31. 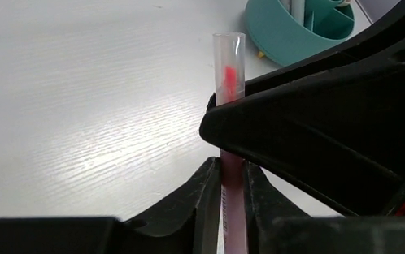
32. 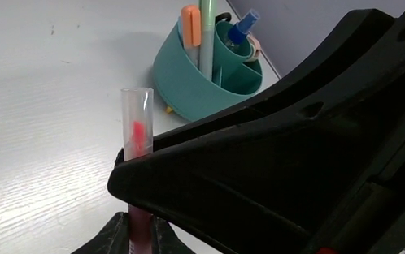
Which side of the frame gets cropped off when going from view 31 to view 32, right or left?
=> Left.
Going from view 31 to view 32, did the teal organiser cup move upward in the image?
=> No.
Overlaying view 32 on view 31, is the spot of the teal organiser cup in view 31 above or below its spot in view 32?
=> Above.
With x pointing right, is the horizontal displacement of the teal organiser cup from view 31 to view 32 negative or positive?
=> Negative.
